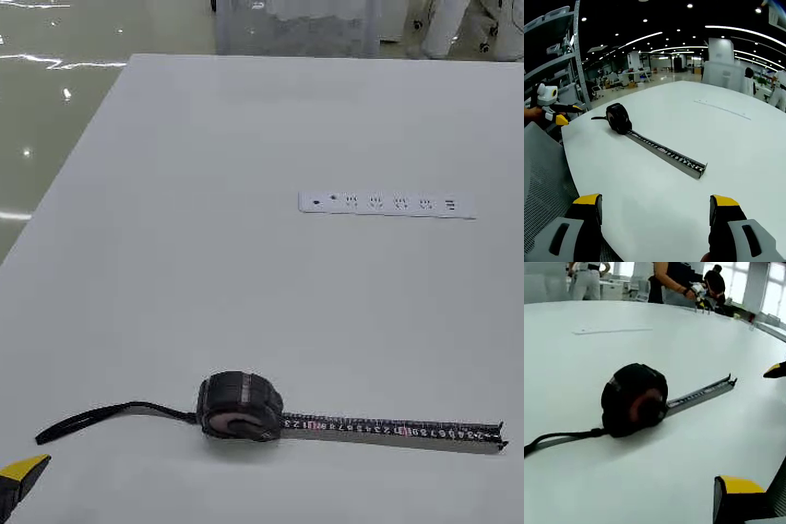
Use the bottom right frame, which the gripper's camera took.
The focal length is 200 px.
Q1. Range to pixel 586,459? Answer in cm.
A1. 21.0 cm

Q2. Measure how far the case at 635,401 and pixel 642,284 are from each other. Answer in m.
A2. 4.315 m

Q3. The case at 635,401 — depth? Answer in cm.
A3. 22.6 cm

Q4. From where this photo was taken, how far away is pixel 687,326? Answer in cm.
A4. 94.1 cm

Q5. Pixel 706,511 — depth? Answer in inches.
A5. 7.4 in

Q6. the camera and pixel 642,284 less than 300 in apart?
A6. yes

